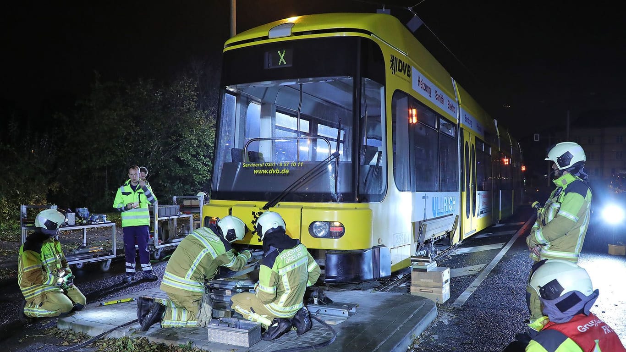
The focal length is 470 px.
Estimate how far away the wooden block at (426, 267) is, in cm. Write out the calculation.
Edges: (412, 267), (437, 266)
True size ≈ 35.5 cm
Size in pixels = sqrt((437 - 412)^2 + (267 - 266)^2) = 25 px
Depth = focal length * true size / size in pixels = 470 * 35.5 / 25 = 667.4 cm
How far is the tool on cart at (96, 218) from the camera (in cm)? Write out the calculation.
Edges: (87, 219), (106, 219)
True size ≈ 37.8 cm
Size in pixels = 106 - 87 = 19 px
Depth = focal length * true size / size in pixels = 470 * 37.8 / 19 = 935.1 cm
